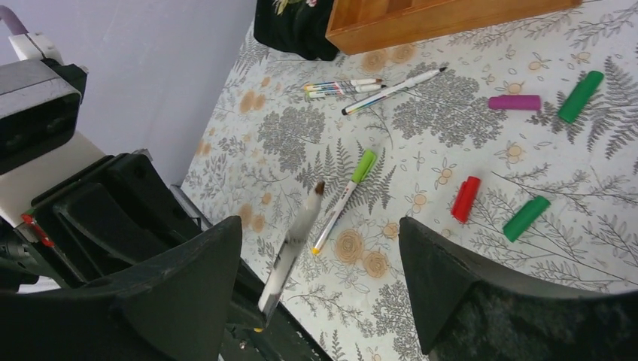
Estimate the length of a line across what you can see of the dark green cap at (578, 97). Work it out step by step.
Real size: about 4.2 cm
Opposite edges: (563, 119), (597, 72)
Apparent size = sqrt((597 - 563)^2 + (119 - 72)^2) = 58 px
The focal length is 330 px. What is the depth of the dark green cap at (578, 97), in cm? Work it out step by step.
Distance = focal length * real size / apparent size = 330 * 4.2 / 58 = 23.9 cm
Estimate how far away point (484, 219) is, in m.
0.28
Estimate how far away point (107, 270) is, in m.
0.17
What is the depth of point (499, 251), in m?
0.27
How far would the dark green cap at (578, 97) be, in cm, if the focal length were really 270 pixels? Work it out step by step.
Distance = focal length * real size / apparent size = 270 * 4.2 / 58 = 19.6 cm
